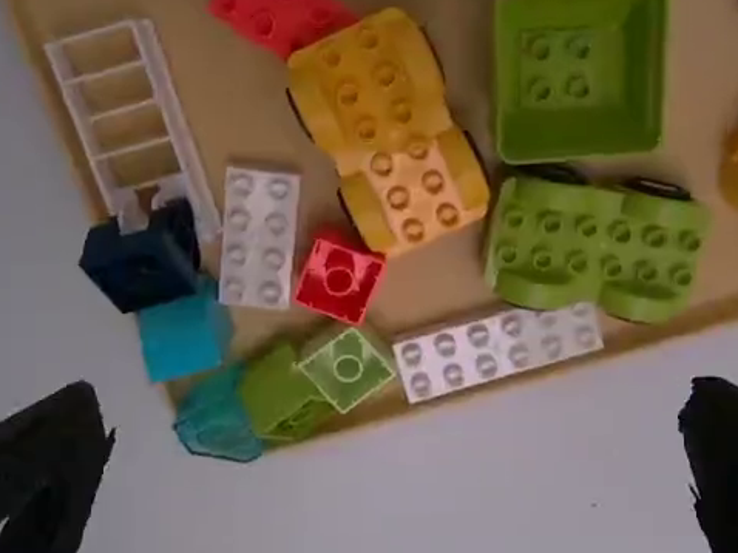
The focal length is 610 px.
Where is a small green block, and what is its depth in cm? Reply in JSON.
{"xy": [348, 363], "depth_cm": 26.9}
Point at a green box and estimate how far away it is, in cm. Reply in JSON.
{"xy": [578, 47], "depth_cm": 24.4}
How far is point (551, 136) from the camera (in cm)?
24.2
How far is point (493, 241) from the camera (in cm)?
26.3
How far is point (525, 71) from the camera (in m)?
0.245
